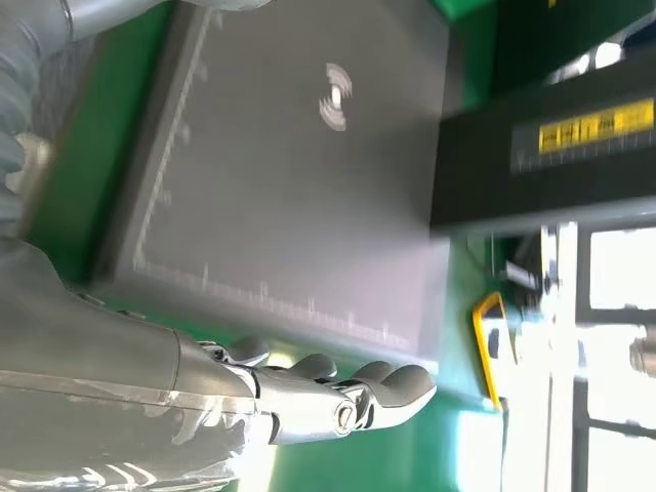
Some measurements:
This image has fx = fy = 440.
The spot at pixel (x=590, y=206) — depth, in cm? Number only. 39.3
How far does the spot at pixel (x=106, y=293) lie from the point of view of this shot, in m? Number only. 0.273
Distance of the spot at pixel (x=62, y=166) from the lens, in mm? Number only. 286
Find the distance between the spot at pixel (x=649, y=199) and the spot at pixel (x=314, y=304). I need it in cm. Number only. 28.9
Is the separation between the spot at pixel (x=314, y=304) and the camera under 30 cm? no
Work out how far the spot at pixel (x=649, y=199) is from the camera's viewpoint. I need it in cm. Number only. 36.3
